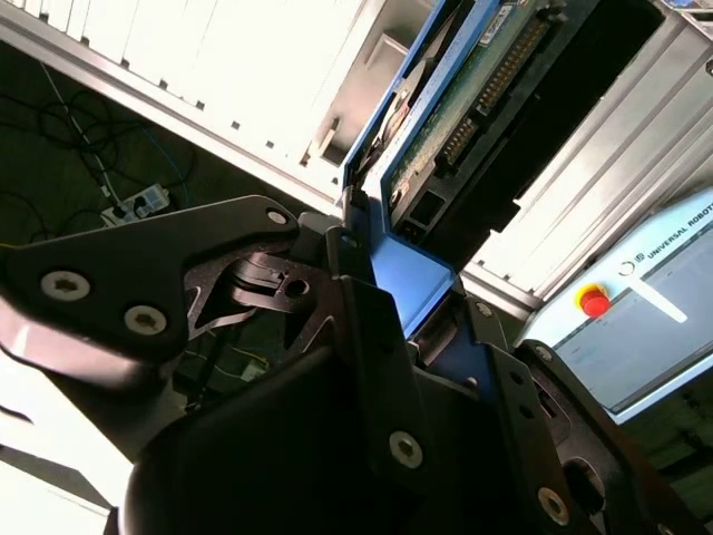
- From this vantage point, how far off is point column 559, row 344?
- 0.544 m
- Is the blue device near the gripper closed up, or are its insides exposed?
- Insides exposed
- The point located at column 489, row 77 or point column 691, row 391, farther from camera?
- point column 691, row 391
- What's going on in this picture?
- A black robot gripper is at the edge of a blue-framed electronic device with an exposed circuit board, on a ribbed metal surface, with a Universal Robots control panel off to the right.
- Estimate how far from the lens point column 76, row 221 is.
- 1.437 m
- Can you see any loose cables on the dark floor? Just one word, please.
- Yes
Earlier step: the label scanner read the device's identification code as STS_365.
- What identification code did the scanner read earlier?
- The scanner read the identification code STS_365.
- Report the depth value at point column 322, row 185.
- 0.491 m
